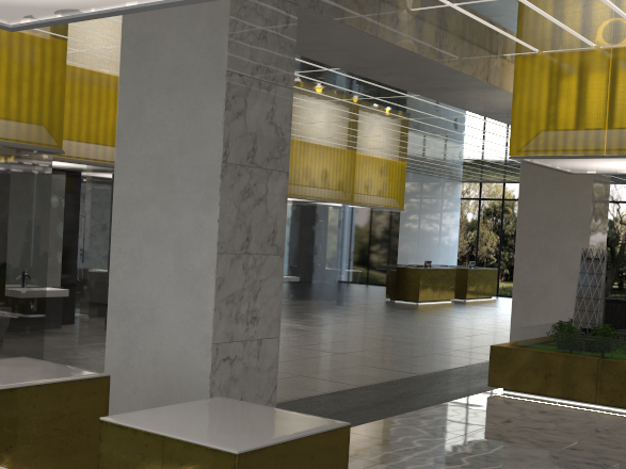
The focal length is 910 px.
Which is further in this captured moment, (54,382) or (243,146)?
(243,146)

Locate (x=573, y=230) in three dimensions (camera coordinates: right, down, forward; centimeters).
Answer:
(574, -7, 2198)

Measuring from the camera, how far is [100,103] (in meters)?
19.0

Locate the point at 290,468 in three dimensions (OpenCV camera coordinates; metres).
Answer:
(-0.17, 1.68, 6.59)

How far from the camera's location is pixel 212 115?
33.0 feet

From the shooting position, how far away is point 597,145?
52.1 feet

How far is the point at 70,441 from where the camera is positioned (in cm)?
824

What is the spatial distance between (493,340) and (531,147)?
35.9 ft

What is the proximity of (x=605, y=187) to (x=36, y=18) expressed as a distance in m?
18.1

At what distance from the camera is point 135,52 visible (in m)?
10.7

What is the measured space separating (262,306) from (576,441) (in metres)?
5.17

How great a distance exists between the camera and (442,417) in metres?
14.2

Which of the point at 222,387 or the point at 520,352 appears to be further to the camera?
the point at 520,352

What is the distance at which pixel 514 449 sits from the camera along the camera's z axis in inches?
487

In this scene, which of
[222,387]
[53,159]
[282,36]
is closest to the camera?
[222,387]

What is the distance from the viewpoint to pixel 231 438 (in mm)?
6385

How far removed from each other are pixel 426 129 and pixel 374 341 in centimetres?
717

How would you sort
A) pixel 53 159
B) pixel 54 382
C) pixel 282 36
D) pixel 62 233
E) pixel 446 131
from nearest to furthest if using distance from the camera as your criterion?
pixel 54 382 → pixel 282 36 → pixel 53 159 → pixel 62 233 → pixel 446 131

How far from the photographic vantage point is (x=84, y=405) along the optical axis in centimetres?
838

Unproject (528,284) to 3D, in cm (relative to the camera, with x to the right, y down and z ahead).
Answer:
(489, 117, 2244)

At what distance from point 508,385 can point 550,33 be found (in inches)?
239

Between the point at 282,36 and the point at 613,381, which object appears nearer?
the point at 282,36

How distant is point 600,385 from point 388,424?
4597 millimetres
